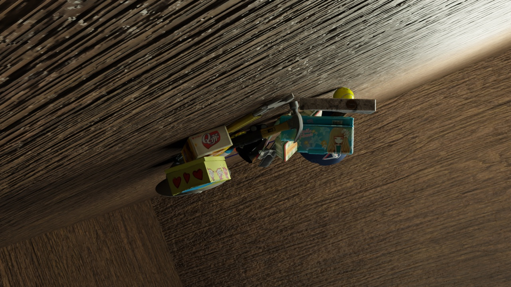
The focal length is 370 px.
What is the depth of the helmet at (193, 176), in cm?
129.4
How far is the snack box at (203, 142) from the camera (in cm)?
108.6
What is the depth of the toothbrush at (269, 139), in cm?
130.8
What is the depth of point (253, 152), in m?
1.31
